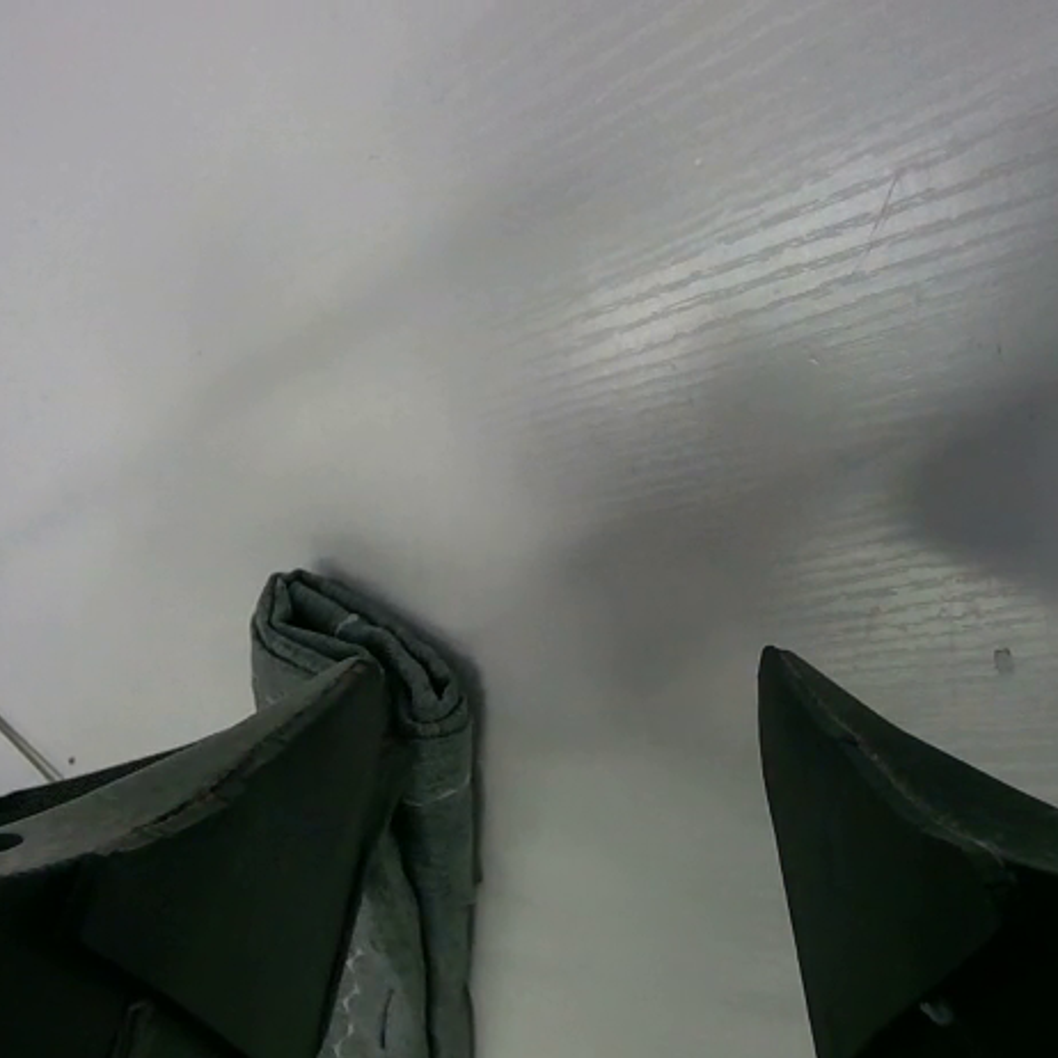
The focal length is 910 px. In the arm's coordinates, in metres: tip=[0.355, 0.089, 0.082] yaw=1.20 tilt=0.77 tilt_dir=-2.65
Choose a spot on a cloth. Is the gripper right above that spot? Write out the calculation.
Cloth: pixel (399, 1036)
Spot straight below the gripper: (728, 564)
Error right in the picture ≈ -0.091 m
Error up in the picture ≈ -0.173 m
Picture right, in the arm's axes = (cos(yaw), sin(yaw)) = (cos(1.20), sin(1.20)) = (0.362, 0.932)
Picture up, in the arm's axes = (-sin(yaw), cos(yaw)) = (-0.932, 0.362)
Move = error right × picture right + error up × picture up = -0.091 × (0.362, 0.932) + (-0.173) × (-0.932, 0.362) = (0.128, -0.147) m
Goal = tip + move = (0.355, 0.089) + (0.128, -0.147) = (0.483, -0.058) m
Length of the move = √(0.128² + (-0.147)²) = 0.195 m
Lined up (within 0.02 m)? 0.195 ≥ 0.02, so no
